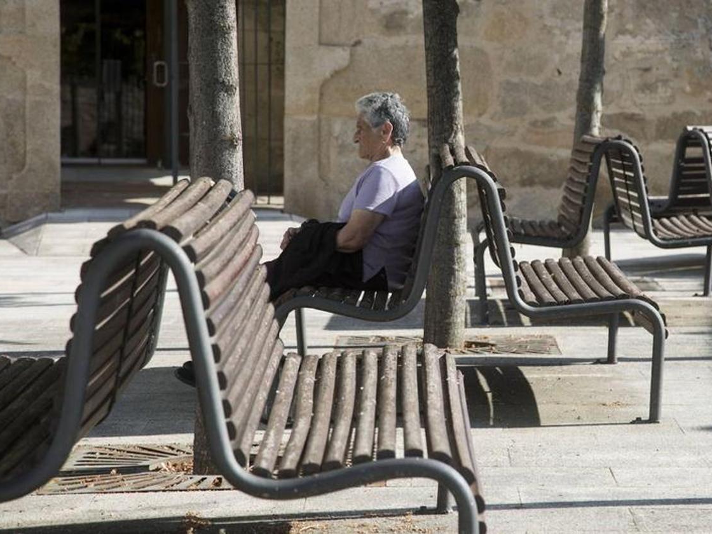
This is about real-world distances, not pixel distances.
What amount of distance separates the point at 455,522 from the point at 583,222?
6.99 meters

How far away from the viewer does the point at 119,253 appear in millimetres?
6133

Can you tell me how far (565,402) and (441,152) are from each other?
3.66 feet

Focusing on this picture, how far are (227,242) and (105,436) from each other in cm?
334

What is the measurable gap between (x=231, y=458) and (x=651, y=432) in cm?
427

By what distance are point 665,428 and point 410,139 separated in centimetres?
1403

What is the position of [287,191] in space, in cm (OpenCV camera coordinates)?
(-58, -64, 2464)

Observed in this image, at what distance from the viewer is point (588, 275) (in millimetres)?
12124

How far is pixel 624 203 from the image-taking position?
16436mm

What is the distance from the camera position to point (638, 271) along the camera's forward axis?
62.8 feet

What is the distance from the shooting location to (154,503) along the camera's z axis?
28.0 feet

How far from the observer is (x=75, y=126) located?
3788 cm

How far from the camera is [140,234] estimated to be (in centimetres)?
615

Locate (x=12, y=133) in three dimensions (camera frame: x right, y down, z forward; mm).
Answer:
(-2844, -1108, 24268)

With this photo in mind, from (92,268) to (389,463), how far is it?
780 millimetres

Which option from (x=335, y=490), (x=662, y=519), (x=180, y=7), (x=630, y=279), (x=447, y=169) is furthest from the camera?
(x=180, y=7)

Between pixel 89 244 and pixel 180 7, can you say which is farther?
pixel 180 7

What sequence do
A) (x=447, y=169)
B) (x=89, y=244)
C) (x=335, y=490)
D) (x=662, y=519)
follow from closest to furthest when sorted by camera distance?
(x=335, y=490) < (x=662, y=519) < (x=447, y=169) < (x=89, y=244)

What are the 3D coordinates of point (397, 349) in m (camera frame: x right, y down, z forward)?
(0.12, 0.25, 8.84)

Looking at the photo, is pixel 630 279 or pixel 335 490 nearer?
pixel 335 490

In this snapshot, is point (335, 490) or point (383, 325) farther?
point (383, 325)

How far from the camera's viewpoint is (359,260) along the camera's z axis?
37.4 ft

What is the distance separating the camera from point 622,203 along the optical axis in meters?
16.6
